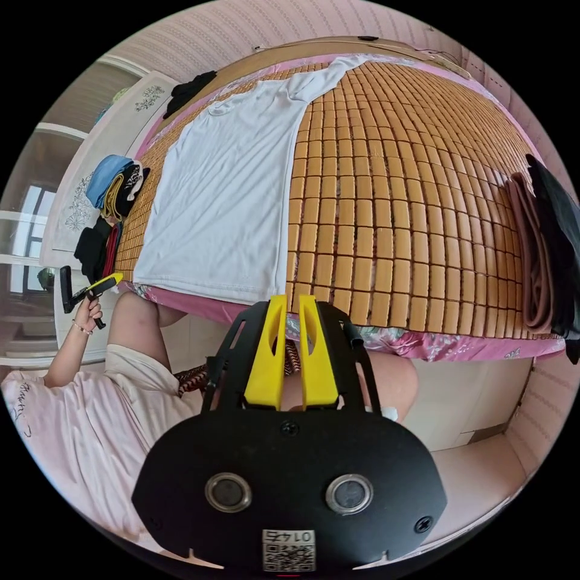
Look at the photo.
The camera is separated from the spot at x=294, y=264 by 183 mm.
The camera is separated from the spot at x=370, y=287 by 156 mm.
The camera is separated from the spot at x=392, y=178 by 143 mm.
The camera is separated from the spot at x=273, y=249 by 195 mm.
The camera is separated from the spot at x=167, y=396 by 213 mm.
